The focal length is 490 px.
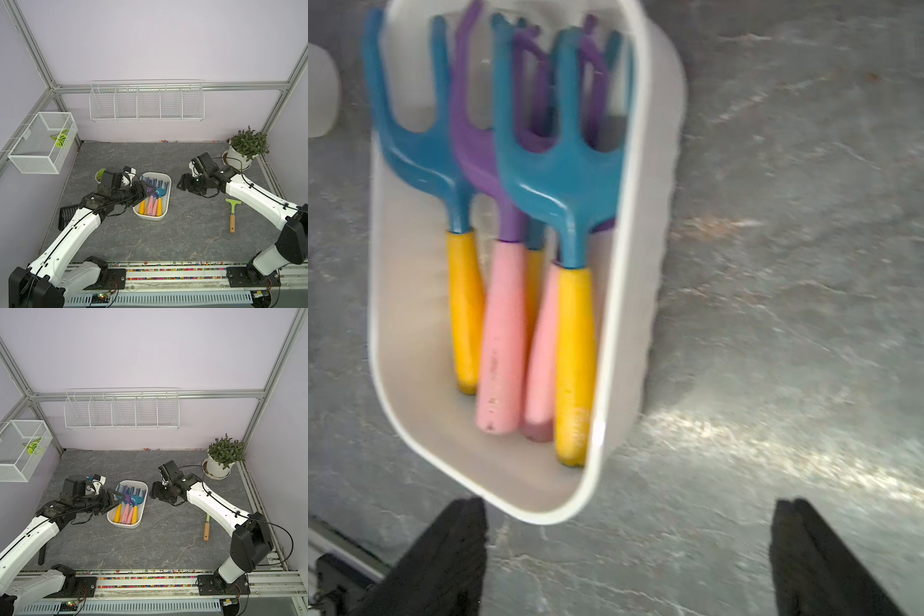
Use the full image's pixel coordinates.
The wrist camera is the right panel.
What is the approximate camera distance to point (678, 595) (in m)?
0.30

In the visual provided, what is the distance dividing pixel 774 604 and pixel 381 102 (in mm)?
314

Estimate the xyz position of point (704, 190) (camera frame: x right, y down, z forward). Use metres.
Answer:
(0.045, -0.056, 0.241)

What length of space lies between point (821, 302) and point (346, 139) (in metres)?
0.37

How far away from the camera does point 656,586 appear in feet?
1.00

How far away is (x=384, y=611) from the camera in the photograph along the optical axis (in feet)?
0.23

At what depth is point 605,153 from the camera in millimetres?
233

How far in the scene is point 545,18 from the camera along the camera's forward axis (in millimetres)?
241

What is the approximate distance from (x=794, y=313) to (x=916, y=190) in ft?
0.23

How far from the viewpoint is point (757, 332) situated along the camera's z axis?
0.24m

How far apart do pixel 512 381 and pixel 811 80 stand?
20.7cm

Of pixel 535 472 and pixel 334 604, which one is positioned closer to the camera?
pixel 535 472

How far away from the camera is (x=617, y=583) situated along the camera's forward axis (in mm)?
321

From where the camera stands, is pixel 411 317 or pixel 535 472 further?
pixel 411 317

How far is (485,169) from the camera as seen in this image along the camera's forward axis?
254mm

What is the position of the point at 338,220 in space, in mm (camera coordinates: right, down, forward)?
(-230, -70, 408)

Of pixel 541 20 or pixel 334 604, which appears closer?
pixel 541 20

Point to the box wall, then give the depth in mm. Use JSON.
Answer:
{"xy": [659, 207], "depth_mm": 225}
